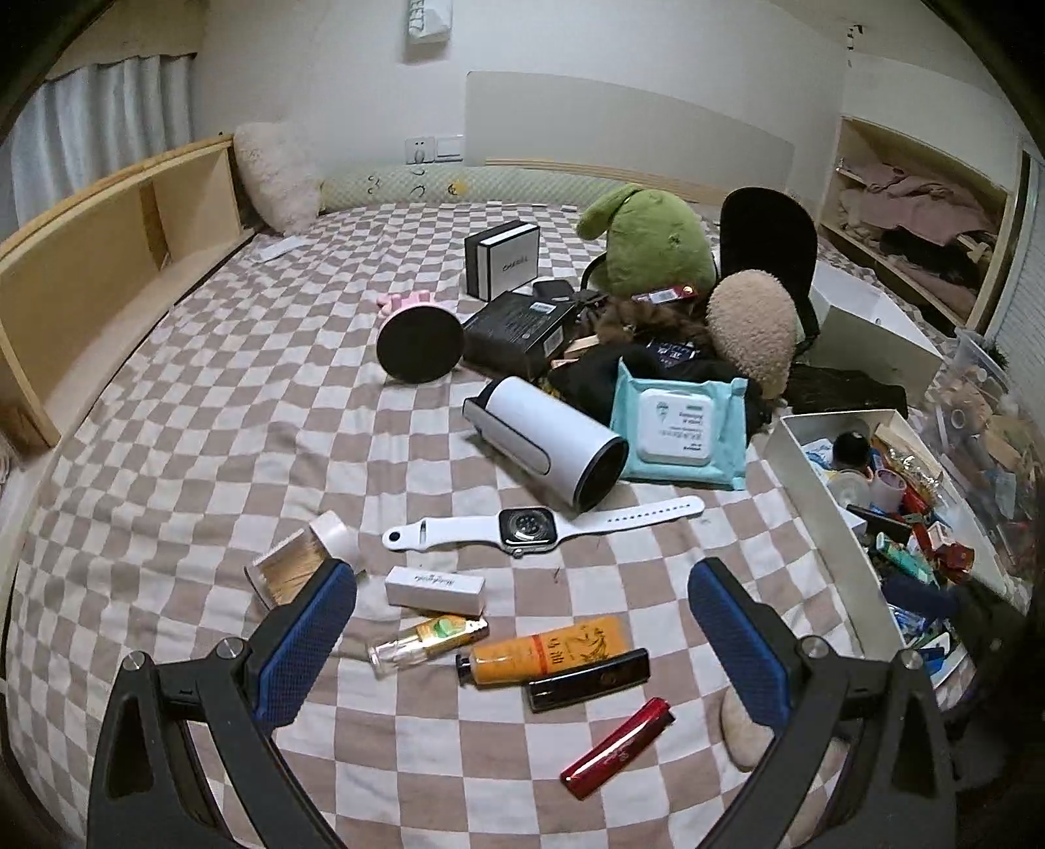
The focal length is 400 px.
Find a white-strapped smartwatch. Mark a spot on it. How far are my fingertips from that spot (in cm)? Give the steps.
Where the fingertips would meet: at (518, 552), depth: about 13.1 cm
White-strapped smartwatch: at (520, 531), depth: about 29.6 cm
Ahead = object depth - fingertip depth = 29.6 - 13.1 = 16.5 cm
Right of the fingertips: about 0.2 cm
Down from the fingertips: about 2.8 cm
Total distance = sqrt(ahead^2 + right^2 + down^2) = sqrt(16.5^2 + 0.2^2 + 2.8^2) = 16.7 cm
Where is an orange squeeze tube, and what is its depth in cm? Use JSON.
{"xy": [524, 658], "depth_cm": 22.3}
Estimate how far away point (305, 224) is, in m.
0.79
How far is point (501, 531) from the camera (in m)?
0.30
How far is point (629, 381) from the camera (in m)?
0.34
